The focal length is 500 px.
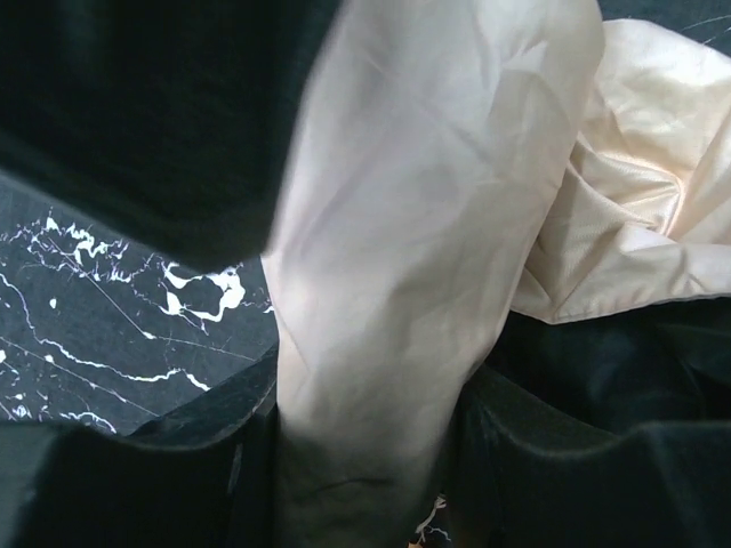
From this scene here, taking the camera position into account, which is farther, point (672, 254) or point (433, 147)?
point (672, 254)

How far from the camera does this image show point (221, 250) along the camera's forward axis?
0.063m

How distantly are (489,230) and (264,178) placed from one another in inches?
1.36

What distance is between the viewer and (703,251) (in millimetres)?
110

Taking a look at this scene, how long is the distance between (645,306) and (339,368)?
8.9cm

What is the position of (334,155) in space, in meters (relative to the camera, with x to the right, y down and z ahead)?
(-0.005, -0.018, 0.077)

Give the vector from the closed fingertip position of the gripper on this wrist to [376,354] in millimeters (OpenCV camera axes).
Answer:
(-1, -7, -73)

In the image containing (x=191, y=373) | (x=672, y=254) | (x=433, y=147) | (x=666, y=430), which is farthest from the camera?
(x=191, y=373)

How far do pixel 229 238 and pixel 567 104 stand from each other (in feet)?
0.193

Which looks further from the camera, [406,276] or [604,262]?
[604,262]

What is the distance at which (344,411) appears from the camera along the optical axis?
0.080m

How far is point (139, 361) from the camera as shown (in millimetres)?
214

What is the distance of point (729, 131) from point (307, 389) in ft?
0.364

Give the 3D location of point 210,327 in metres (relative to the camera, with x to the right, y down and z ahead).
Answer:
(-0.061, 0.021, 0.198)

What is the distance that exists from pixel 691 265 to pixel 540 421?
0.062 metres

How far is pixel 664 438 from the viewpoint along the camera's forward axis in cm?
3.3

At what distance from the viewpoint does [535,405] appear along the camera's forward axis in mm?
86

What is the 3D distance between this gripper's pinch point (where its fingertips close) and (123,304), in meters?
0.127

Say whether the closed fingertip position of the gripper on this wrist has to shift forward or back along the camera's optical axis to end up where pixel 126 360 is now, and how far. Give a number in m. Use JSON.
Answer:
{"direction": "forward", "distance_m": 0.068}

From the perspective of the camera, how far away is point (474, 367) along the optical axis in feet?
0.272

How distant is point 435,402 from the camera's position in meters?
0.081

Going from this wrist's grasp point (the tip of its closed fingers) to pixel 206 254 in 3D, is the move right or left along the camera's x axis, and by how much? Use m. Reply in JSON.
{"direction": "left", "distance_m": 0.023}

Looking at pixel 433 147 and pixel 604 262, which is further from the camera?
pixel 604 262

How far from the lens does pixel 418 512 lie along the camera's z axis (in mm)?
90

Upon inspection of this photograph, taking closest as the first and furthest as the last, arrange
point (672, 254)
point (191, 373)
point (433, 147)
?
point (433, 147) → point (672, 254) → point (191, 373)

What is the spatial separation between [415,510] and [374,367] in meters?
0.032

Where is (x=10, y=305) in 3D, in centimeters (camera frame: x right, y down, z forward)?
(-17.5, 1.6, 24.8)
